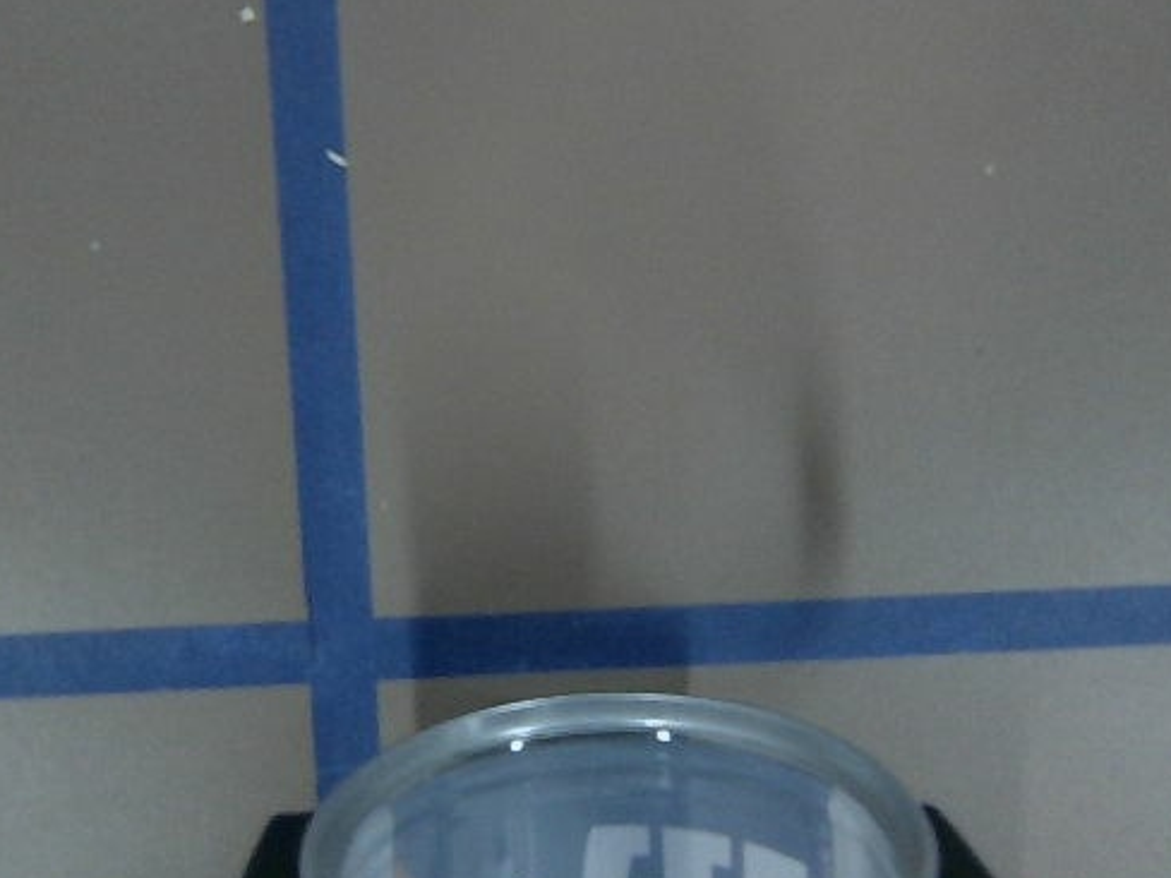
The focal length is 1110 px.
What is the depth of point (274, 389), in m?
0.164
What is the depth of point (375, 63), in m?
0.159
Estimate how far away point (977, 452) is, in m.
0.172
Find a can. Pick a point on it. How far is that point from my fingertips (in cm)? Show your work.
Where the fingertips would meet: at (599, 853), depth ≈ 16.0 cm
Can: at (646, 857), depth ≈ 15.6 cm
Ahead = object depth - fingertip depth = 15.6 - 16.0 = -0.4 cm
Right of the fingertips ≈ 0.6 cm
Down from the fingertips ≈ -0.1 cm
Total distance = √(ahead² + right² + down²) = √((-0.4)² + 0.6² + (-0.1)²) = 0.7 cm
